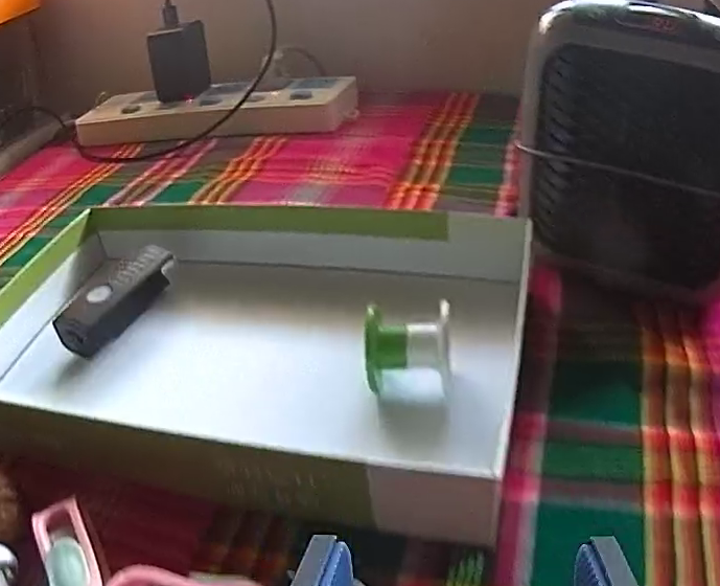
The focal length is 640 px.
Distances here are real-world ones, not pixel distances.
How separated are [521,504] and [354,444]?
6.4 cm

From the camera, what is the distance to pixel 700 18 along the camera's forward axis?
22.1 cm

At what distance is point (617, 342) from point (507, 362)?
1.98 inches

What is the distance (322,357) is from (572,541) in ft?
0.42

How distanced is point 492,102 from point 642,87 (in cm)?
31.3

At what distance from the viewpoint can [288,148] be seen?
0.47 metres

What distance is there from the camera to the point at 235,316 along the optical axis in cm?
29.8

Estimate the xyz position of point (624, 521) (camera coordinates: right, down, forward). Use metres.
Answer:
(0.085, 0.073, 0.186)

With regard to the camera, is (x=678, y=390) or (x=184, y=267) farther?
(x=184, y=267)

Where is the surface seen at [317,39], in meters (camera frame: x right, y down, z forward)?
(-0.046, -0.240, 0.576)

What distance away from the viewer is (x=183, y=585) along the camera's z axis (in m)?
0.17

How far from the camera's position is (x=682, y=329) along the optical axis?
10.34 inches

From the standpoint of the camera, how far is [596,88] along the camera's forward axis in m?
0.25

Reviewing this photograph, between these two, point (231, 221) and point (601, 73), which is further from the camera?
point (231, 221)

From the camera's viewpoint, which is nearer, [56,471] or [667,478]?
[667,478]

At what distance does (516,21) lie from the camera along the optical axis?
51.6 cm

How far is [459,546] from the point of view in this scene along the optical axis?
187 mm

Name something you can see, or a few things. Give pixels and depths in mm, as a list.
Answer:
- dark heater (656,151): 241 mm
